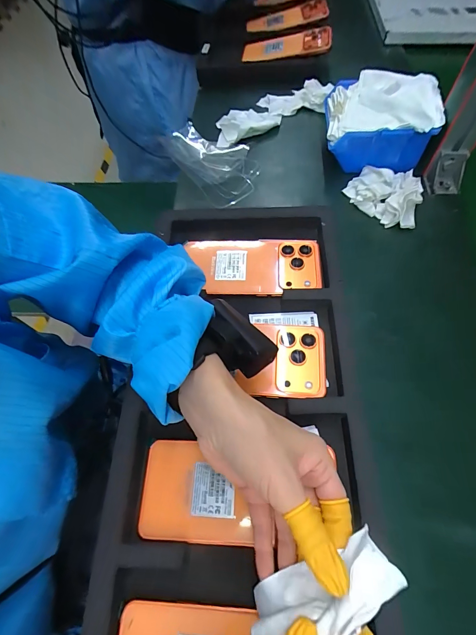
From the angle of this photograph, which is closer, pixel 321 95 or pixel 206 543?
pixel 206 543

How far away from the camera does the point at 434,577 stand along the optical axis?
24.1cm

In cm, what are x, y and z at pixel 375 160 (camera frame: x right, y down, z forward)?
(19.1, -21.8, 43.5)

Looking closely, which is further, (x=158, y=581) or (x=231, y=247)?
(x=231, y=247)

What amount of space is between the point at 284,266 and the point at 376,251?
0.116 m

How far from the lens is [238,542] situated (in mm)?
246

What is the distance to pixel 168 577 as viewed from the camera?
23.7 cm

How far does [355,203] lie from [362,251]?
0.312 ft

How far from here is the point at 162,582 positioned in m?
0.237

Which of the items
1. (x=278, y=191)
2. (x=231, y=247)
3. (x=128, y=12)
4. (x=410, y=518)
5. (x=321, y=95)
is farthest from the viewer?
(x=128, y=12)

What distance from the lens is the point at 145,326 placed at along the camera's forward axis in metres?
0.242

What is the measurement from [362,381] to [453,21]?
69.4 centimetres

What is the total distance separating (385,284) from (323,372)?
13.3cm

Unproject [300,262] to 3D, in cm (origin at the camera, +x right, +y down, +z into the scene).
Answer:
(7.2, -6.4, 36.3)

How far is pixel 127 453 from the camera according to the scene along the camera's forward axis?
10.93 inches

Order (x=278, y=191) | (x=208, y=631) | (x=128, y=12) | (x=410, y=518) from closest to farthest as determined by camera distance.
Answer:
(x=208, y=631), (x=410, y=518), (x=278, y=191), (x=128, y=12)

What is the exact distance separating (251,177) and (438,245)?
26.5 centimetres

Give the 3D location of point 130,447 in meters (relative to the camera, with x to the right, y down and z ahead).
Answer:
(-0.096, 0.116, 0.280)

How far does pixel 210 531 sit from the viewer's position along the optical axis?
0.250 meters

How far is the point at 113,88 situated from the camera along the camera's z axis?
715 millimetres

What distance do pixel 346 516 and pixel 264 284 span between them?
0.225 m

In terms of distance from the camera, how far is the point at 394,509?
26.1cm

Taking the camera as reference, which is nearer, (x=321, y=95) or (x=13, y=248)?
(x=13, y=248)
